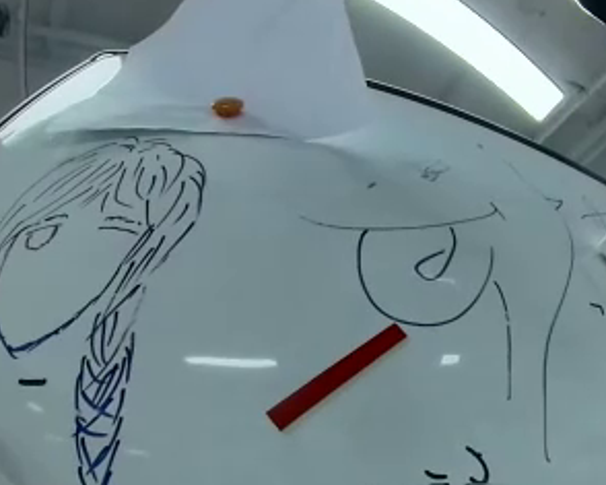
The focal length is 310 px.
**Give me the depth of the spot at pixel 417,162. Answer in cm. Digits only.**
29.1

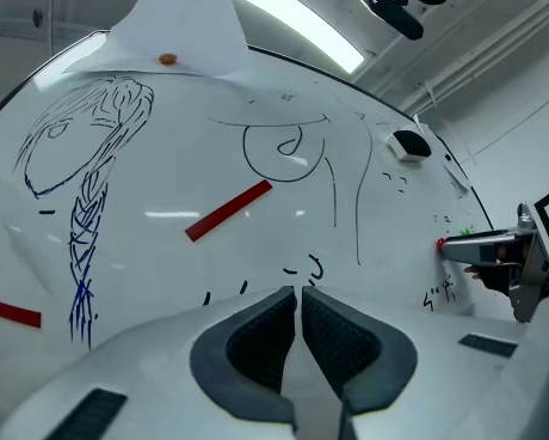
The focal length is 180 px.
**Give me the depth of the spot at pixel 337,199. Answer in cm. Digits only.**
17.7

